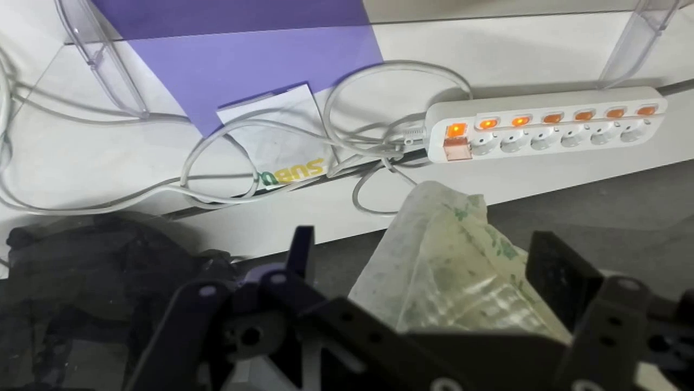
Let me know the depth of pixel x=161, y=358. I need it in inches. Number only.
3.3
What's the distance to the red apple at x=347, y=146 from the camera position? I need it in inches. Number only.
no red apple visible
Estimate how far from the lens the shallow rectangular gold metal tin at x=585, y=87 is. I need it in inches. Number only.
shallow rectangular gold metal tin not found
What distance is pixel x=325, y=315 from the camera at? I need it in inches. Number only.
3.6
